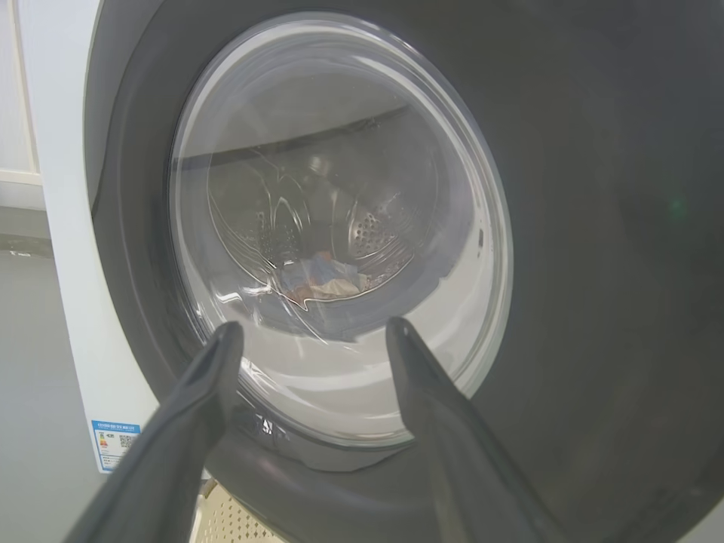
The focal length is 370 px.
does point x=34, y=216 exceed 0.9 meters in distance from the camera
Yes.
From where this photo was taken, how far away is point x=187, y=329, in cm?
38.9 centimeters.
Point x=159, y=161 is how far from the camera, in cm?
33.3 centimeters.
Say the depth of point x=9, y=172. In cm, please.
104.7 centimeters.
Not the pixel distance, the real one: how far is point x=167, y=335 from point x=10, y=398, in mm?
534 millimeters.
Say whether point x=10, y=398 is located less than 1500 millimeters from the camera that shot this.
Yes.
